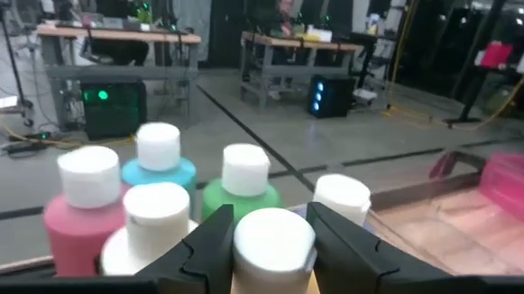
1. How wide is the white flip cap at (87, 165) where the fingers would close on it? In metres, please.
Approximately 0.03 m.
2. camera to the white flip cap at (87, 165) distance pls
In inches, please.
The camera is 6 in from the white flip cap at (87, 165).
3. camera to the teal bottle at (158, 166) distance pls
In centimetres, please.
19 cm, roughly.
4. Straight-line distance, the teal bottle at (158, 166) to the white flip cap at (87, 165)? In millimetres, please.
I get 50 mm.
